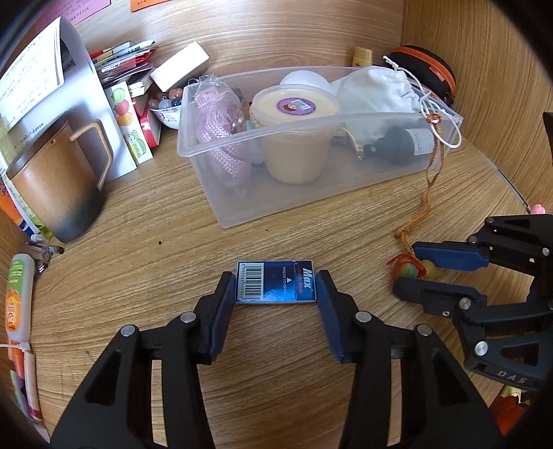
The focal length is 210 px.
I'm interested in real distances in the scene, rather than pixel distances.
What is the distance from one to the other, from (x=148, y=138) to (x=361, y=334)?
27.4 centimetres

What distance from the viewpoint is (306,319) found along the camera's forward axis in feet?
0.372

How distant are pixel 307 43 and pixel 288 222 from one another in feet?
1.115

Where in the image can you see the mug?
(58, 180)

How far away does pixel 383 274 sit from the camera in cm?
12.8

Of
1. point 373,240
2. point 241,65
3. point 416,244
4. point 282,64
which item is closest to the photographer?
point 416,244

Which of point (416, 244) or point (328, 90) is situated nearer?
point (416, 244)

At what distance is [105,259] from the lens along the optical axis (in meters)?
0.139

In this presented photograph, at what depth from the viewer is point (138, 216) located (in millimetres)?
168

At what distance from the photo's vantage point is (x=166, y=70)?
182 mm

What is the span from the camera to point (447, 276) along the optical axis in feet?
0.394

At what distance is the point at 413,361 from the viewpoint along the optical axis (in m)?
0.052

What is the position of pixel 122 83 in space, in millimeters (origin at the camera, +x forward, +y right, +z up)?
(143, -164, 149)

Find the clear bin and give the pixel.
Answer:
(311, 193)

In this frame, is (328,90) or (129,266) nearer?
(129,266)

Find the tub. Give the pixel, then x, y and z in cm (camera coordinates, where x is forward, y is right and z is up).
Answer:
(293, 138), at (11.0, 1.0, 4.7)

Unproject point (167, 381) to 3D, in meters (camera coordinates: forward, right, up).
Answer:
(0.044, -0.032, -0.047)

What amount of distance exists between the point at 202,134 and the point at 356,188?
0.134 meters

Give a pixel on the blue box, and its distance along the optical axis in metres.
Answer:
[275, 282], 0.121 metres

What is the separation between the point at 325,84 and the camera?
196mm

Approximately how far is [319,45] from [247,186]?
350 millimetres
